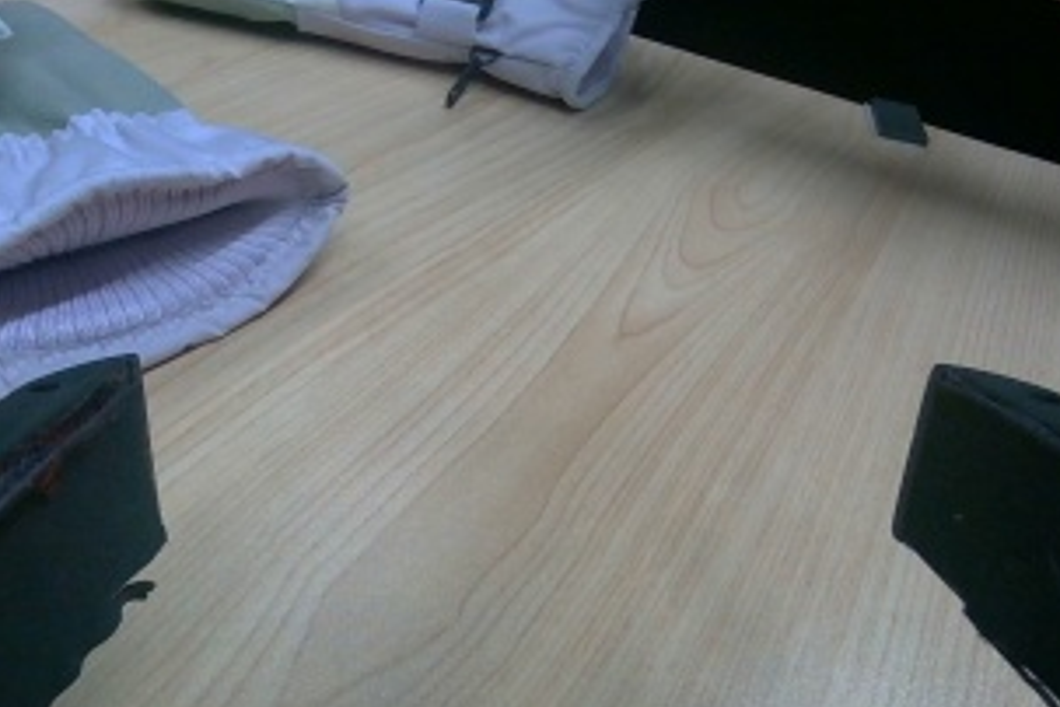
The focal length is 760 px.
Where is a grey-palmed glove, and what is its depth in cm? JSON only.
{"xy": [488, 8], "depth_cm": 31.4}
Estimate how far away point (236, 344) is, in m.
0.190
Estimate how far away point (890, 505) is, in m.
0.170
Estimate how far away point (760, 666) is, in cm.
13.7
